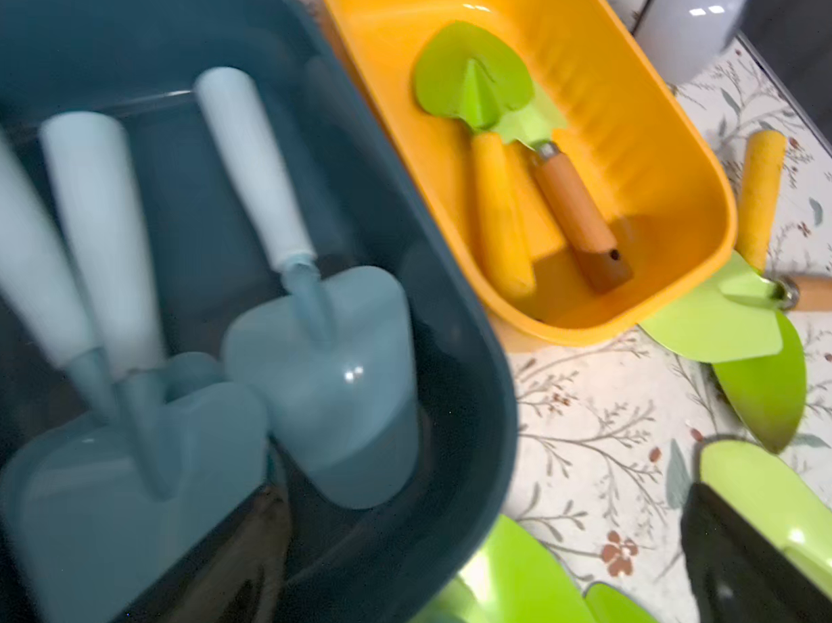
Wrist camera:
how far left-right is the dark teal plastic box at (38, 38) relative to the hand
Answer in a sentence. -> Taken left-right from the claw, the dark teal plastic box at (38, 38) is located 17.4 centimetres to the left.
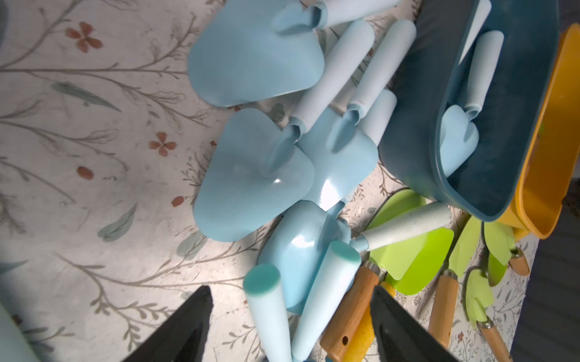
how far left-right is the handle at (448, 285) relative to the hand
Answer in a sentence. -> Taken left-right from the claw, the handle at (448, 285) is located 21.4 centimetres to the right.
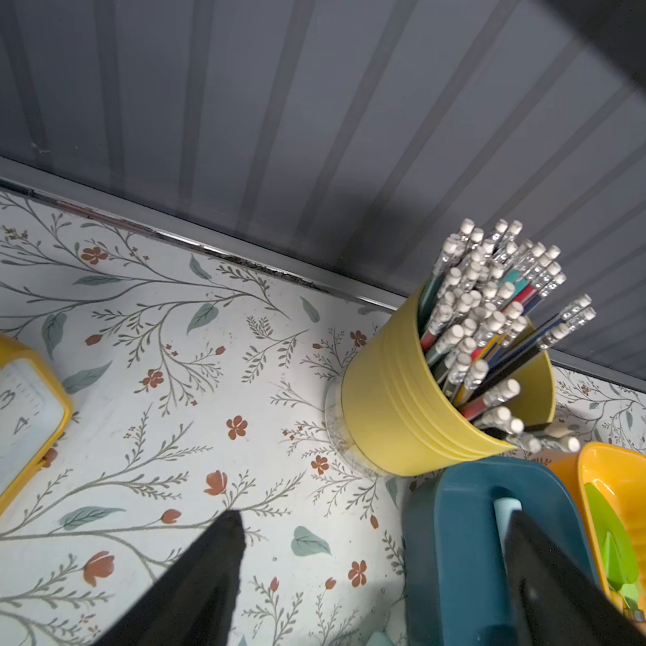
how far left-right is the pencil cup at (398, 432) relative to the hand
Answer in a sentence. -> Taken left-right from the claw, the pencil cup at (398, 432) is located 1.8 centimetres to the right.
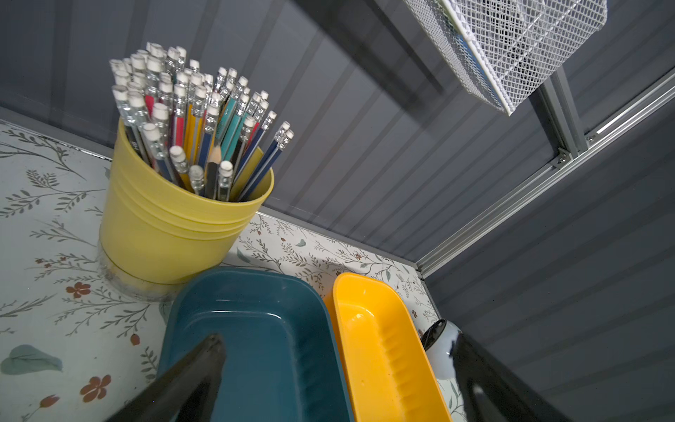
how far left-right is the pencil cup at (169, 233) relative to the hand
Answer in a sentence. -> Taken left-right from the claw, the pencil cup at (169, 233) is located 12.3 centimetres to the left.
